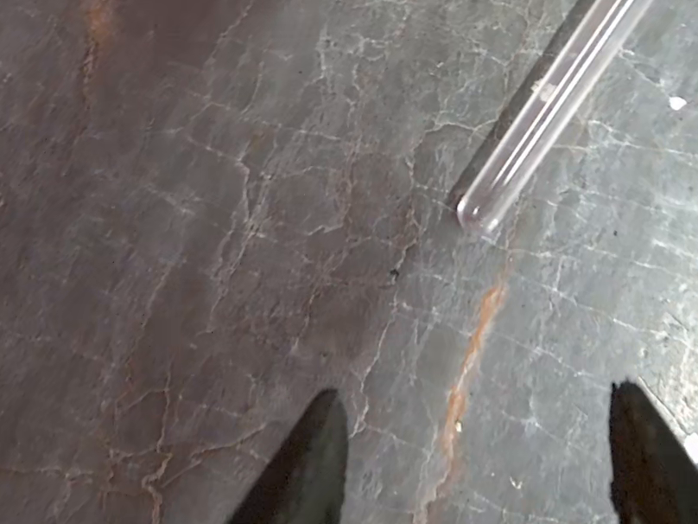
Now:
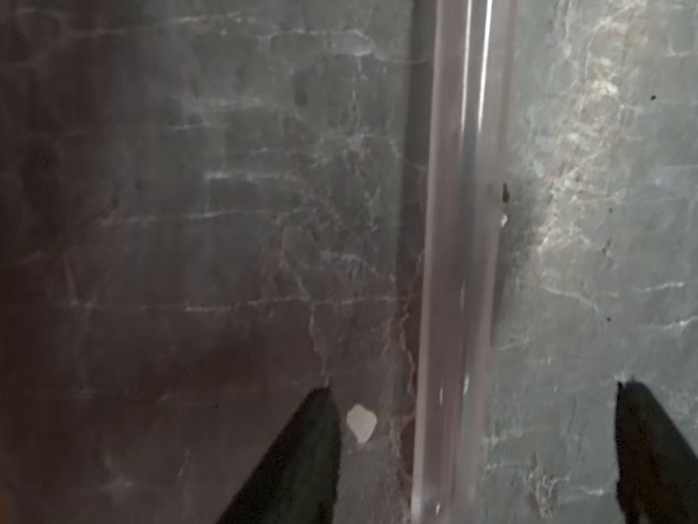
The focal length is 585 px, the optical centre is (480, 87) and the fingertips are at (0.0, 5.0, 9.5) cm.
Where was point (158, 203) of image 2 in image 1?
[621, 248]
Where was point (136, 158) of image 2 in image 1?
[619, 217]
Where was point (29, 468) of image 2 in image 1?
[488, 386]
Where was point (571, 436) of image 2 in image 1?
out of view
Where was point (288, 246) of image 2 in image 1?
[686, 304]
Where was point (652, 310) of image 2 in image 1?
out of view
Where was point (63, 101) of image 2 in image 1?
[594, 173]
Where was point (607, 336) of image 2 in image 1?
out of view
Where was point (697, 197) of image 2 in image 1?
out of view
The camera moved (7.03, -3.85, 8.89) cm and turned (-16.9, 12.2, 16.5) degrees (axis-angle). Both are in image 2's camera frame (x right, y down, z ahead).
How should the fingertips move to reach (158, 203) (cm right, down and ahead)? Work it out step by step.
Same point in image 1: (621, 248)
Lens distortion: small
Without the rotation = (621, 248) rotated by (16.9, -12.2, -16.5) degrees = (506, 45)
Parallax in x = 506 - 158 = 348 px
Pixels from centre = 506 - 480 = 26 px
Depth = (focal length * move right - pixels from centre * move ahead) / parallax = (585 * 7.03 - 26 * 8.89) / 348 = (4112.55 - 231.14) / 348 = 3881.41 / 348 = 11.2 cm
Right of the camera = (x - centre x) * depth / focal length = (158 - 480) * 11.2 / 585 = -6.2 cm
Down from the camera = (y - centre y) * depth / focal length = (203 - 87) * 11.2 / 585 = 2.2 cm
Offset = (right, down, depth) - fingertips = (-6.2, 2.2, 11.2) - (0.0, 5.0, 9.5) = (-6.2, -2.8, 1.7) cm
If I closed now, would that point be between the fingertips? no
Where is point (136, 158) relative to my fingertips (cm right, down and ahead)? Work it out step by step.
Same point in image 1: (619, 217)
Lens distortion: small
Without the rotation = (619, 217) rotated by (16.9, -12.2, -16.5) degrees = (497, 17)
Parallax in x = 497 - 136 = 361 px
Pixels from centre = 497 - 480 = 17 px
Depth = (focal length * move right - pixels from centre * move ahead) / parallax = (585 * 7.03 - 17 * 8.89) / 361 = (4112.55 - 151.13) / 361 = 3961.42 / 361 = 11.0 cm
Right of the camera = (x - centre x) * depth / focal length = (136 - 480) * 11.0 / 585 = -6.5 cm
Down from the camera = (y - centre y) * depth / focal length = (158 - 87) * 11.0 / 585 = 1.3 cm
Offset = (right, down, depth) - fingertips = (-6.5, 1.3, 11.0) - (0.0, 5.0, 9.5) = (-6.5, -3.7, 1.5) cm
If I closed now, would that point be between the fingertips? no
